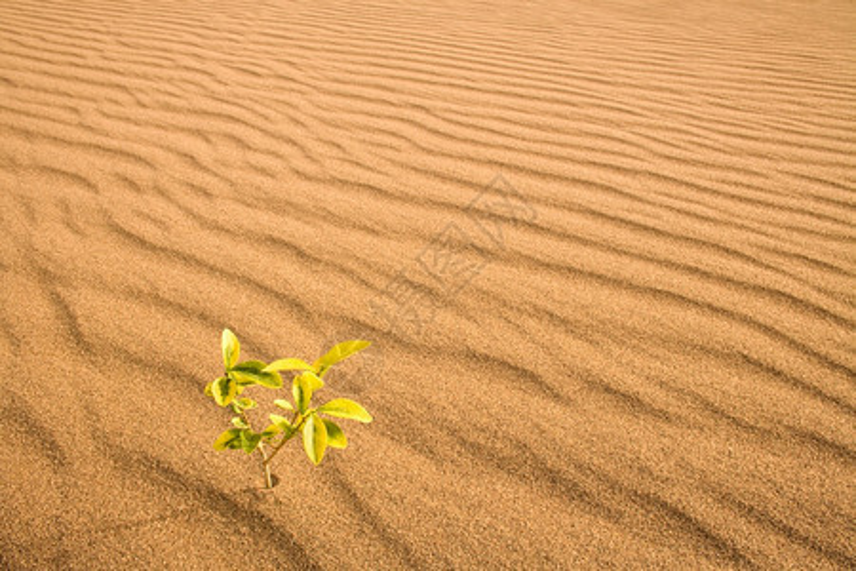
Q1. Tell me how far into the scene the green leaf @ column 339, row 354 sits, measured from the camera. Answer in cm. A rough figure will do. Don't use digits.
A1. Sixty-six centimetres.

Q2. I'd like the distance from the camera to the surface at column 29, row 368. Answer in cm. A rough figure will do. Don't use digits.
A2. Eighty-eight centimetres.

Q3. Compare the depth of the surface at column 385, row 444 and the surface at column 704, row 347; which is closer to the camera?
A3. The surface at column 385, row 444.

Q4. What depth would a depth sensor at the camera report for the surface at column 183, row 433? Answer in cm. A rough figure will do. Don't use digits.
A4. Eighty-one centimetres.

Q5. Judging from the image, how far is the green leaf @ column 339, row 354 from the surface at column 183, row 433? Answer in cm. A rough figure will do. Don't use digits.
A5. Twenty-six centimetres.

